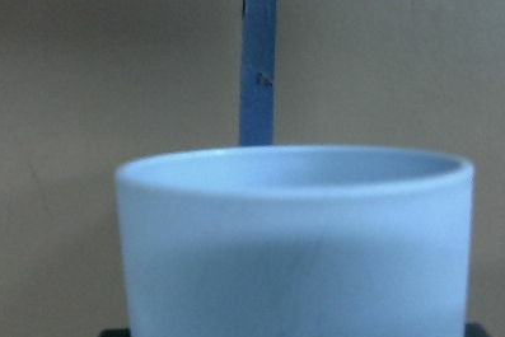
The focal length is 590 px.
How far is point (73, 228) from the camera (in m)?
0.167
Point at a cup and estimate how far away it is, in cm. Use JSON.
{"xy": [297, 275], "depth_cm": 11.0}
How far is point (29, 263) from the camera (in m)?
0.165
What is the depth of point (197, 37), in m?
0.172
